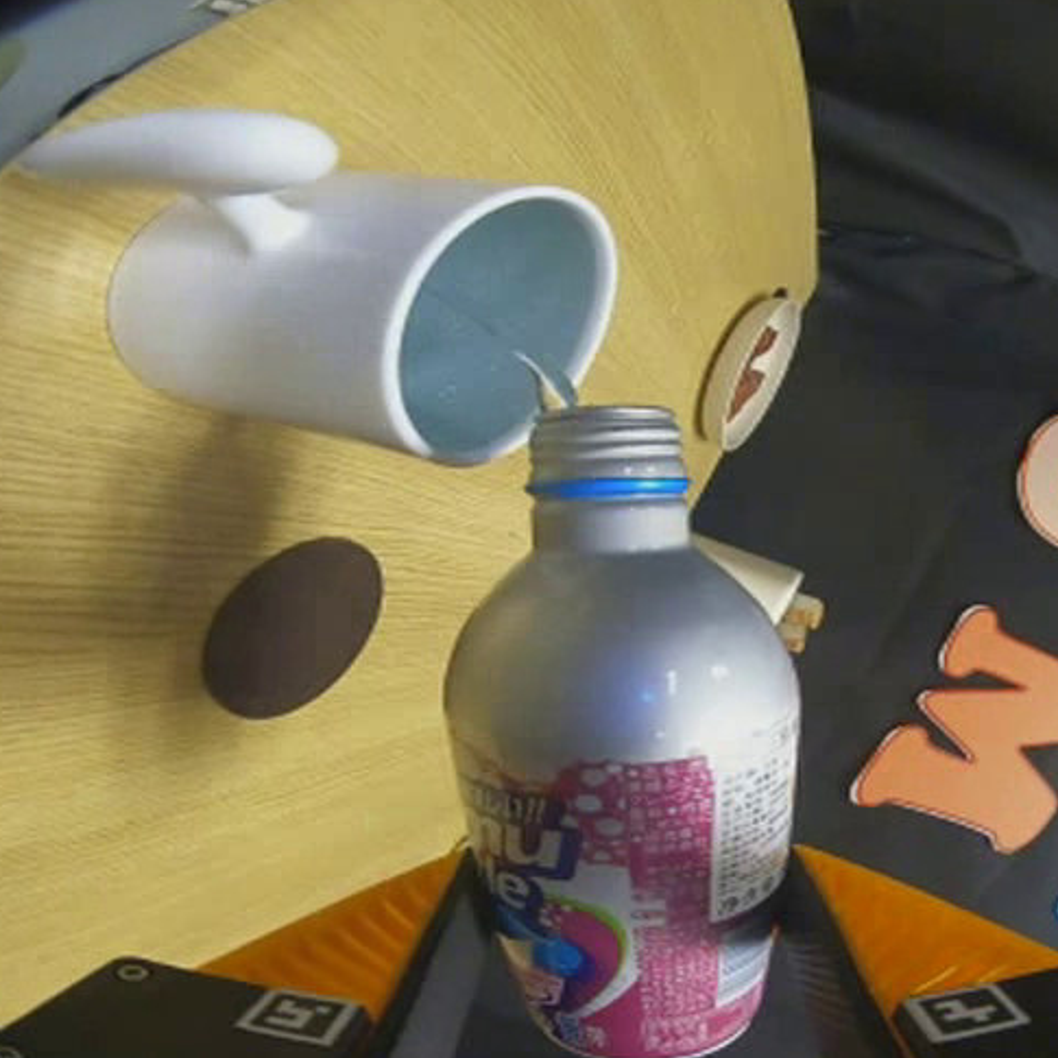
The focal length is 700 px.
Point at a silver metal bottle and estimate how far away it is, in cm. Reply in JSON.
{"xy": [629, 734], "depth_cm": 10.7}
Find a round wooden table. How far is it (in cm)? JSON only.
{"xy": [73, 712], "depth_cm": 16.6}
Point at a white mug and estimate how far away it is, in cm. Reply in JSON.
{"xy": [356, 308], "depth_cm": 11.8}
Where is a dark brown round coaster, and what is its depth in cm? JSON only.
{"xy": [291, 627], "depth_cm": 26.0}
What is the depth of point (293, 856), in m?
0.323
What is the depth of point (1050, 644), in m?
0.787
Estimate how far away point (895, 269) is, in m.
0.848
